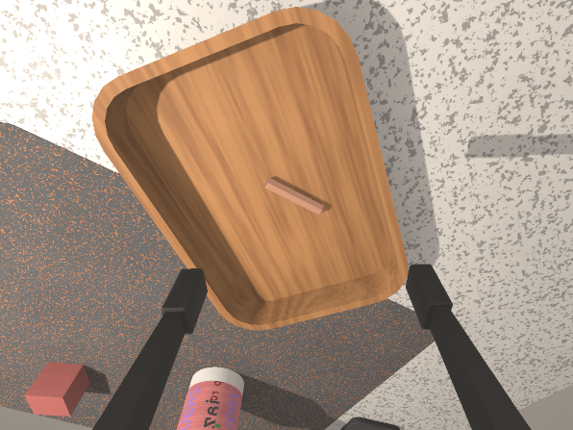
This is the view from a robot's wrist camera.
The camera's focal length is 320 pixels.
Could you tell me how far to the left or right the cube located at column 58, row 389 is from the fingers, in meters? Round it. 0.24m to the left.
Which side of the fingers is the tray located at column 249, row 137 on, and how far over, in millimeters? 36mm to the left.
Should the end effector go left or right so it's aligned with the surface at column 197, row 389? Left.
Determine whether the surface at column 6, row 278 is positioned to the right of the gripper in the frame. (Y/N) N.
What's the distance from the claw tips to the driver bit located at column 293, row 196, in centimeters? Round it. Around 12cm.
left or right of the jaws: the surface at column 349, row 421 Right.
